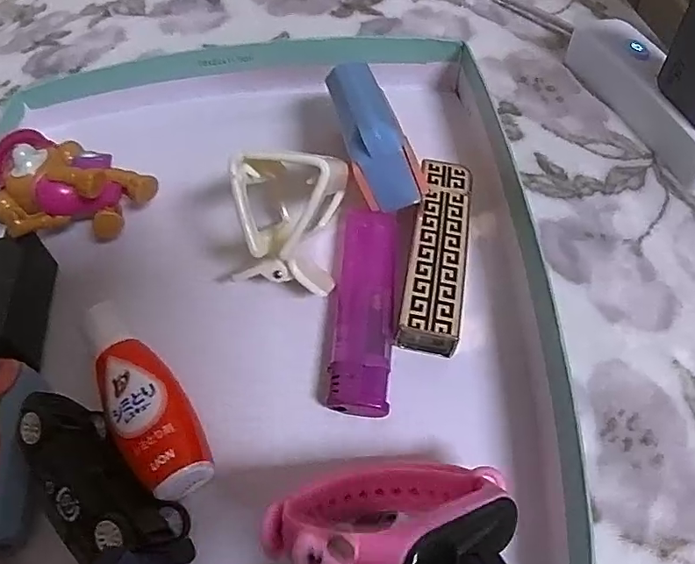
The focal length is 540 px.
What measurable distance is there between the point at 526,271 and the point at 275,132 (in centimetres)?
13.0

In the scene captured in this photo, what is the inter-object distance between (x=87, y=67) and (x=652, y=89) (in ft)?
1.045

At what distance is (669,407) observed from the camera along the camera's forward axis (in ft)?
0.584

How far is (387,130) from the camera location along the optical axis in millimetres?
179

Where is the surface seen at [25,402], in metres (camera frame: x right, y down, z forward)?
(-0.100, 0.033, 0.144)

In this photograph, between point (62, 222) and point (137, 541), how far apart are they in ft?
0.435

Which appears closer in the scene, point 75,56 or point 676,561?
point 676,561

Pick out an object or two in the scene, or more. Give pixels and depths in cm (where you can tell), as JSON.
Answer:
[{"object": "pink watch band", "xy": [380, 524]}, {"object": "teal-rimmed tray", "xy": [540, 282], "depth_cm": 17.5}, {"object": "power strip", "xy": [658, 111], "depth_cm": 24.0}, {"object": "black toy car", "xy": [96, 484], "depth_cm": 13.3}, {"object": "orange bottle", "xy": [154, 424], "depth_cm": 15.0}]

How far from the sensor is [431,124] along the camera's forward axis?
24.9 centimetres

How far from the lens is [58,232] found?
21.8 centimetres

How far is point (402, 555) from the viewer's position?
0.342 ft

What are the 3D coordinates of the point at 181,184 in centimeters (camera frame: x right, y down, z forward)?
(-7.1, -4.5, 22.8)

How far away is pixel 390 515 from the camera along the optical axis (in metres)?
0.138

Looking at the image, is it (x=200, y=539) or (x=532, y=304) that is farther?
(x=532, y=304)

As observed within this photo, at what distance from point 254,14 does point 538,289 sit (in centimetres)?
25.0

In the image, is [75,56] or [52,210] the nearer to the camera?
[52,210]

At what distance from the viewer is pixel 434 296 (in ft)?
0.591

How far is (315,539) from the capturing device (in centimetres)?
11.2
